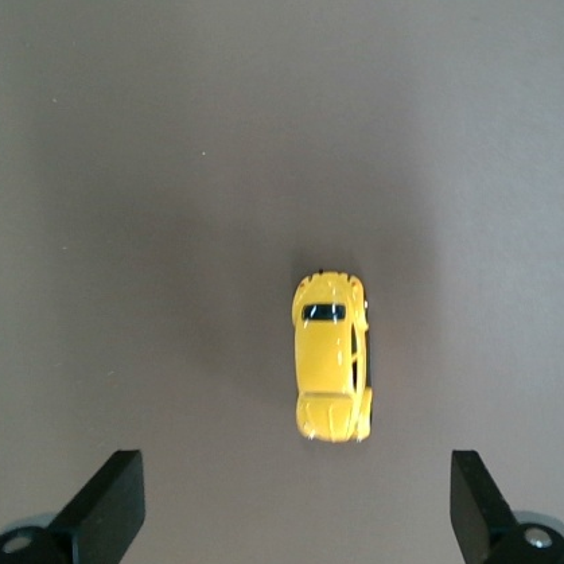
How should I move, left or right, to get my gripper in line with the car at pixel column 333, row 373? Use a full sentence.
Relative to the end effector, the car at pixel column 333, row 373 falls on the right.
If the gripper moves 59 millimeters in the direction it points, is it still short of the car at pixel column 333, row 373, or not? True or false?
True.
